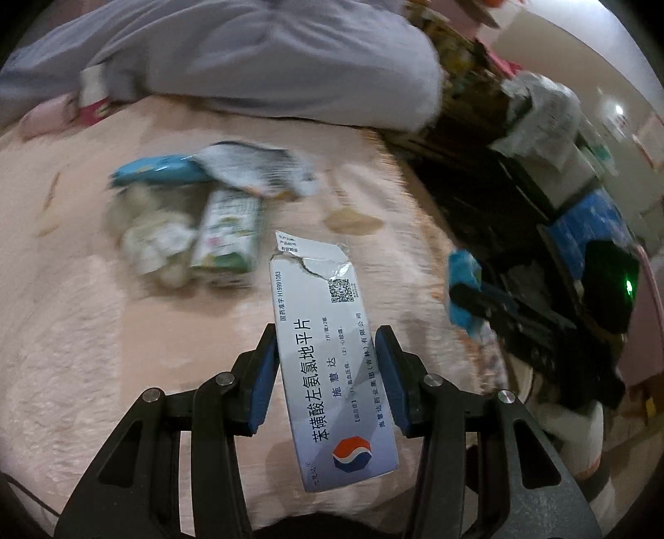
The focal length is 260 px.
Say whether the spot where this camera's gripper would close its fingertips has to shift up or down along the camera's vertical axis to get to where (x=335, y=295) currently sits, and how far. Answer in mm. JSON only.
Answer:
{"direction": "up", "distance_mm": 22}

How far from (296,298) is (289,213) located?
0.159 m

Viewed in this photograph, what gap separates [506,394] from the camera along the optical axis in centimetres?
6.4

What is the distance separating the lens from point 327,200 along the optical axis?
284 millimetres

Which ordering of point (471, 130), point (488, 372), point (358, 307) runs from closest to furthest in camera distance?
point (358, 307), point (488, 372), point (471, 130)

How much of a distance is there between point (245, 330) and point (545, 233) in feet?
3.843

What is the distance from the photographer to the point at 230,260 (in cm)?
18.0

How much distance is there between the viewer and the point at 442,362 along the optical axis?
22.5cm

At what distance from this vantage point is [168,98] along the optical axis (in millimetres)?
261

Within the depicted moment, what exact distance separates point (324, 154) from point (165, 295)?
0.828 feet

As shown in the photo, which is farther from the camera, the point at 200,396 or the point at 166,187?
the point at 166,187

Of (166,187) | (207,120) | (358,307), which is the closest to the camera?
(358,307)

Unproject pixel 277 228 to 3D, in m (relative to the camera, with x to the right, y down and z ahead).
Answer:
(-0.051, -0.042, 0.247)

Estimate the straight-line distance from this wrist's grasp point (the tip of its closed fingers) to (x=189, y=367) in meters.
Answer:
0.111

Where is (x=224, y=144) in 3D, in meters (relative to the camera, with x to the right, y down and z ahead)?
(-0.091, -0.111, 0.192)

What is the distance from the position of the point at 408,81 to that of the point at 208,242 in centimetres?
32.4

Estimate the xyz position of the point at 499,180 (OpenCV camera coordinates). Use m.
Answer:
(0.852, -0.448, 1.012)

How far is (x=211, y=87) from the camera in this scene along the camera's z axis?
24.6 cm

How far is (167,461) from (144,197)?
7.92 inches

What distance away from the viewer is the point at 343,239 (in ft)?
0.862

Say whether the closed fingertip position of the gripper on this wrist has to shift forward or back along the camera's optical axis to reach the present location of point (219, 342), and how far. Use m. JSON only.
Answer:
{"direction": "forward", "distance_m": 0.045}

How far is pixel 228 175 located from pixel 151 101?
0.254 meters

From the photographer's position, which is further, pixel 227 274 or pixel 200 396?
pixel 227 274

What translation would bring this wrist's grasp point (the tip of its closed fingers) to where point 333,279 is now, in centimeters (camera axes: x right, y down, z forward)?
(0.3, -3.0, 0.5)

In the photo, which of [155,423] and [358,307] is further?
[358,307]

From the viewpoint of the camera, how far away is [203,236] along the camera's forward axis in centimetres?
18.4

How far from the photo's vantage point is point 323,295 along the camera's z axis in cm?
12.8
